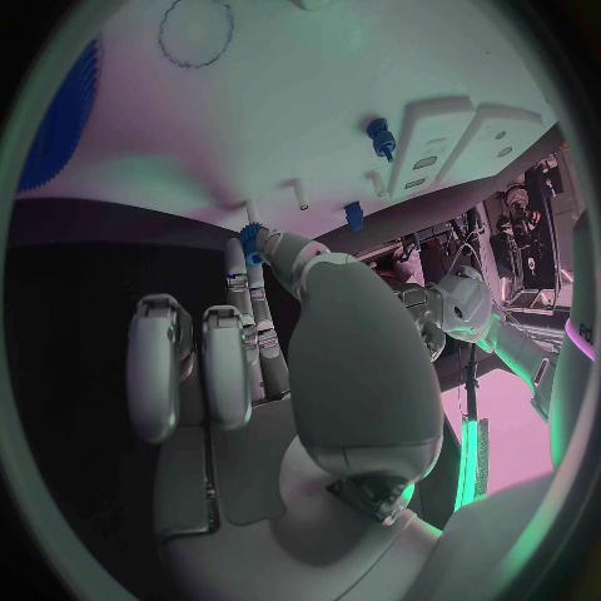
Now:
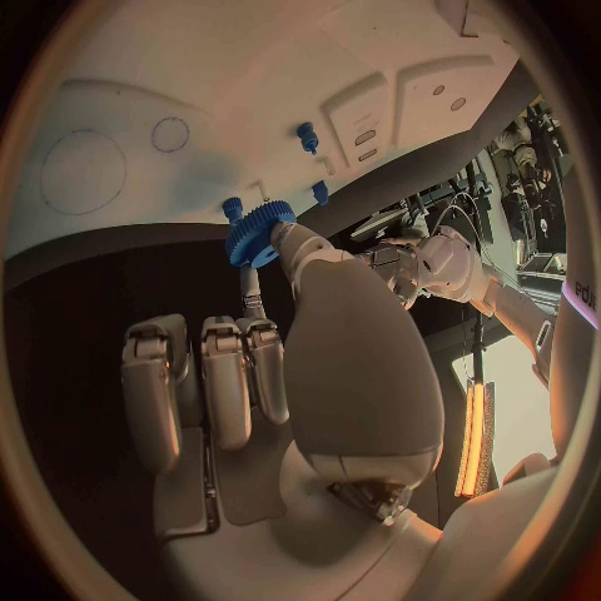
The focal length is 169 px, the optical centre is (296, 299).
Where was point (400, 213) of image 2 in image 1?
[394, 247]
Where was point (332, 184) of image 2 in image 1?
[367, 207]
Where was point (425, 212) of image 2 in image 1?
[419, 248]
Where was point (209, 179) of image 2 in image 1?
[234, 153]
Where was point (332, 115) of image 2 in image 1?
[417, 123]
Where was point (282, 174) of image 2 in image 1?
[324, 180]
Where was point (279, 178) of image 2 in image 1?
[319, 185]
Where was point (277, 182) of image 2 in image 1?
[315, 189]
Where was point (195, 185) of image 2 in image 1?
[211, 157]
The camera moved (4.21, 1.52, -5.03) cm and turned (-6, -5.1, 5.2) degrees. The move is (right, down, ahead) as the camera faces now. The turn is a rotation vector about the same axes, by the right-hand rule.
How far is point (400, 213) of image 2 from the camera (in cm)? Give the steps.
In image 1: (394, 247)
Lens distortion: too large to triangulate
Depth by eye ≈ 138.2 cm
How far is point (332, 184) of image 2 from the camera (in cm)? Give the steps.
In image 1: (367, 207)
Lens distortion: too large to triangulate
Depth by eye ≈ 23.3 cm
